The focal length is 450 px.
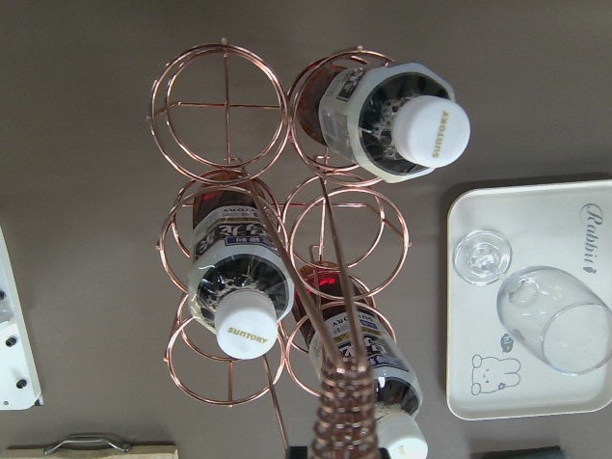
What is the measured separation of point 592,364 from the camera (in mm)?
350

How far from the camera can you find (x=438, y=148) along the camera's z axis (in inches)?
8.90

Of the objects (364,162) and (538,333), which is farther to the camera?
(538,333)

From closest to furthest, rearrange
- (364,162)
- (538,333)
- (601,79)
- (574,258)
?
(364,162)
(538,333)
(601,79)
(574,258)

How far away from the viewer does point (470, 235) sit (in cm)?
52.3

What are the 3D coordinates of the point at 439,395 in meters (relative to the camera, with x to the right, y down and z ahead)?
(0.175, 0.218, 0.585)

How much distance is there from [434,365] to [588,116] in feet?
1.127

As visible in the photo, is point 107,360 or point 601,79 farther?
point 107,360

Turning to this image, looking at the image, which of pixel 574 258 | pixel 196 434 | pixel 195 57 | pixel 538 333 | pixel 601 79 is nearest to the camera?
pixel 538 333

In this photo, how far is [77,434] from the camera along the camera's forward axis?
1.926ft

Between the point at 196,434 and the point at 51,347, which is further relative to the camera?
the point at 196,434

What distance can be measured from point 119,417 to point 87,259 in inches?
8.57

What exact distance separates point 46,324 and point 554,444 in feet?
2.237

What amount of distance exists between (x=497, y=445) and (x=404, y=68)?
56.2cm

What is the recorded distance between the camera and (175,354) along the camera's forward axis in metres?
0.563

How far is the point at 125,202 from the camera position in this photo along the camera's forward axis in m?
0.510

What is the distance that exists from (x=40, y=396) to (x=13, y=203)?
251 mm

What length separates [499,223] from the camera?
522 mm

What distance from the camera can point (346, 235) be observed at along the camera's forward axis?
20.75 inches

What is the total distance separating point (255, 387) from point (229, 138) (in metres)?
0.316

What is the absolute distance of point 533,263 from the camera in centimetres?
53.6

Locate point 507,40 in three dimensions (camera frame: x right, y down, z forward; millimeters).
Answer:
(212, -199, 472)

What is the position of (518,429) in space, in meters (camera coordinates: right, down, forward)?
(0.285, 0.269, 0.600)
